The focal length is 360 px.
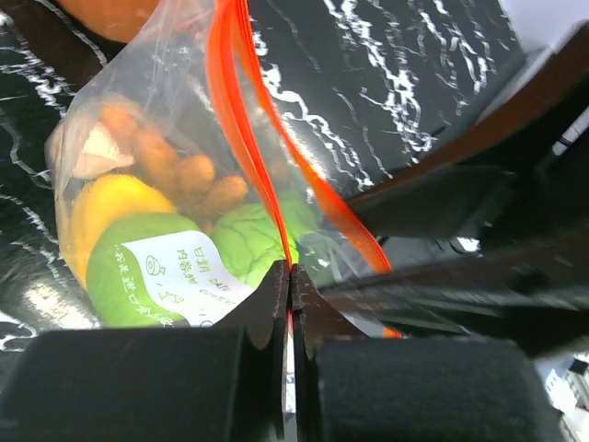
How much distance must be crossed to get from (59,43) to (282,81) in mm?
203

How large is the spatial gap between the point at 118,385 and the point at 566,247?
0.359ft

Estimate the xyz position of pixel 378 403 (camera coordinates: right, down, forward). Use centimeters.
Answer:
(0.7, 1.6, 3.1)

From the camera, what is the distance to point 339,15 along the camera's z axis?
0.413 metres

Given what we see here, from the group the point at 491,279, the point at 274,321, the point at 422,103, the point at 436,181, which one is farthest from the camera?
the point at 422,103

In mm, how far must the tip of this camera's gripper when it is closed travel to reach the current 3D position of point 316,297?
43

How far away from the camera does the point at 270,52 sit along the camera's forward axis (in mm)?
377

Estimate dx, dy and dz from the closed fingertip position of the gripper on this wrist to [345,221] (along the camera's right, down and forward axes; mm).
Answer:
(26, -21, 22)

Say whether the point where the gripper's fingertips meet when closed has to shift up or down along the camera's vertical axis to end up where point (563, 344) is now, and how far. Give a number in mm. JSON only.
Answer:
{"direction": "down", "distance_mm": 18}

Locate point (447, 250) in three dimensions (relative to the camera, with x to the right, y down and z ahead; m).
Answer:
(0.216, 0.036, 0.509)

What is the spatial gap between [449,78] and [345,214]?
1.431ft

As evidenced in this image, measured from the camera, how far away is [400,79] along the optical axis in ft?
1.512

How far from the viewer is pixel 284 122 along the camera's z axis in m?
0.389

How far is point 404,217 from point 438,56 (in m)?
0.422

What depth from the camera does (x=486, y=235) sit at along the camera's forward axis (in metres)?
0.170

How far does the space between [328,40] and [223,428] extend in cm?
44.4

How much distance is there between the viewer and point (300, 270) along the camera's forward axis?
0.137 m

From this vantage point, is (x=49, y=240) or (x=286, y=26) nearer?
(x=49, y=240)

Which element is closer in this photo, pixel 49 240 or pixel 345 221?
pixel 345 221

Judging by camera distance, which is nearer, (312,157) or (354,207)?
(354,207)

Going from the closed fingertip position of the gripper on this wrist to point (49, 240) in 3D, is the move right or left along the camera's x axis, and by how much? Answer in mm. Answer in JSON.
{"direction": "left", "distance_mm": 205}

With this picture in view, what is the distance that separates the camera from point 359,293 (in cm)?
13.4

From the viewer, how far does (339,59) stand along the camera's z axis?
1.367 feet

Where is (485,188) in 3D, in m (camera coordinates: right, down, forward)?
(0.077, -0.015, 0.146)

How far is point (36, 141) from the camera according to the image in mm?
290

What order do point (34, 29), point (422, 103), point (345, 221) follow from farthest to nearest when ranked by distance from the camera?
1. point (422, 103)
2. point (34, 29)
3. point (345, 221)

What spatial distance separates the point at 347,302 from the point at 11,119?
306 mm
